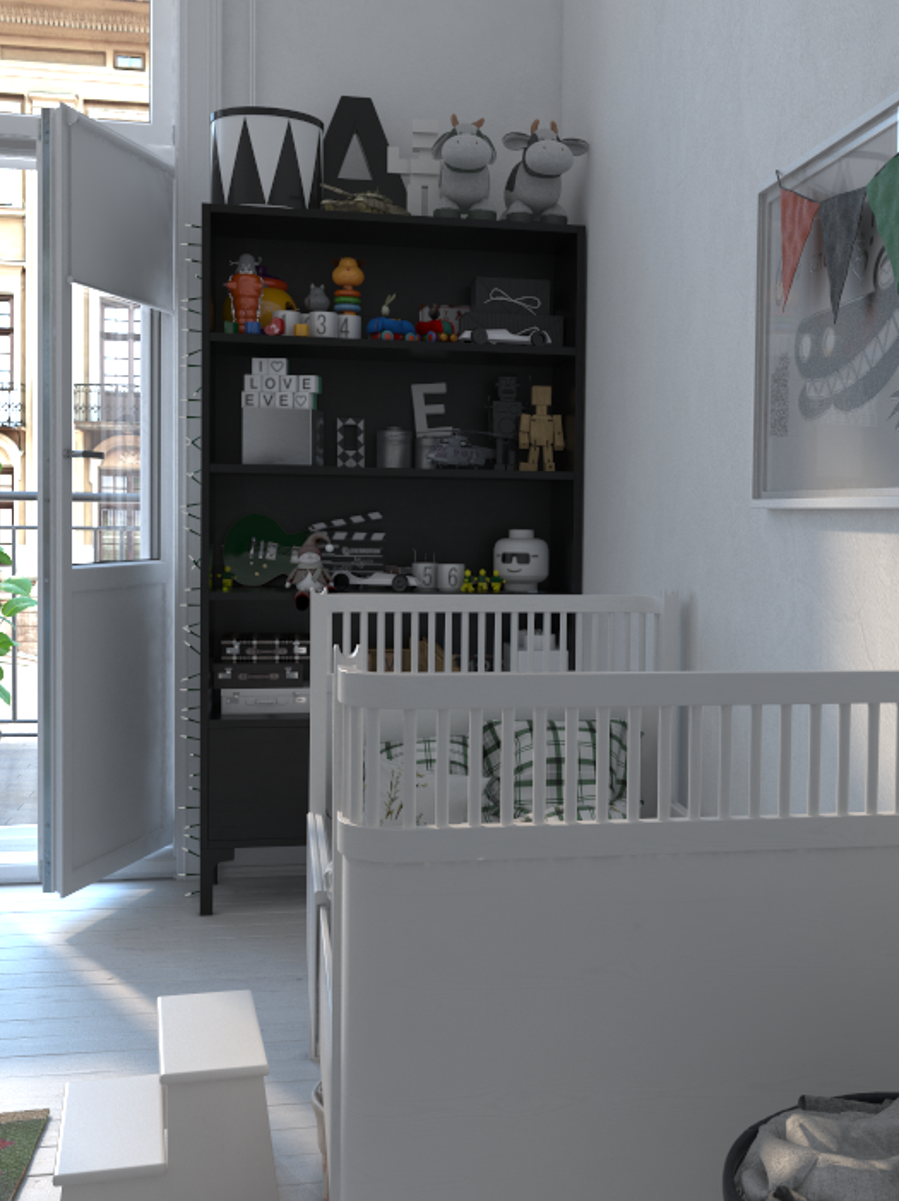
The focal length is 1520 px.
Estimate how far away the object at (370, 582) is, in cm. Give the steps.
Endpoints: (333, 580), (417, 580)
Real size ≈ 20.9 cm
Size in the image = 417 − 333 = 84 px
Distance from the camera = focal length × real size ÷ size in the image = 1520 × 20.9 ÷ 84 = 378.2 cm
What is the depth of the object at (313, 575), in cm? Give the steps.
Endpoints: (323, 532), (296, 607)
Real size ≈ 19.0 cm
Size in the image = √((323 − 296)² + (607 − 532)²) = 80 px
Distance from the camera = focal length × real size ÷ size in the image = 1520 × 19.0 ÷ 80 = 361.0 cm
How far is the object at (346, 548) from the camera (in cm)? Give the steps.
Endpoints: (308, 538), (385, 538)
Real size ≈ 19.7 cm
Size in the image = 385 − 308 = 77 px
Distance from the camera = focal length × real size ÷ size in the image = 1520 × 19.7 ÷ 77 = 388.9 cm
